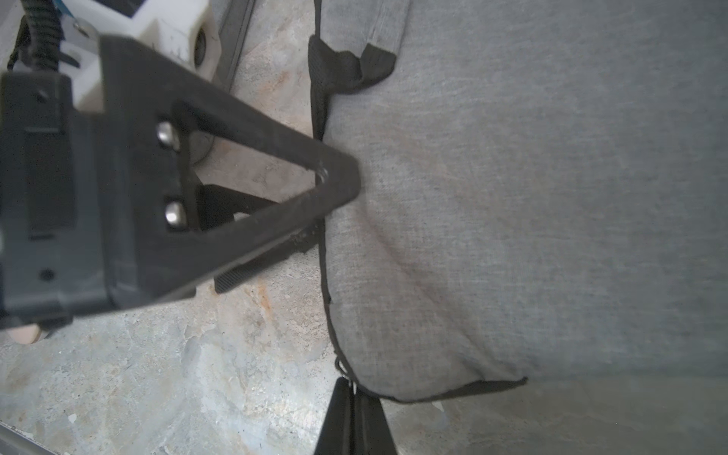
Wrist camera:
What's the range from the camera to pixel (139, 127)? 69 mm
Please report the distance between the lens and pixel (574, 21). 126 mm
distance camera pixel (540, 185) 106 mm
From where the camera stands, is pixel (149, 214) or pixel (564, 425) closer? pixel (149, 214)
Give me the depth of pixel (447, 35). 140 mm
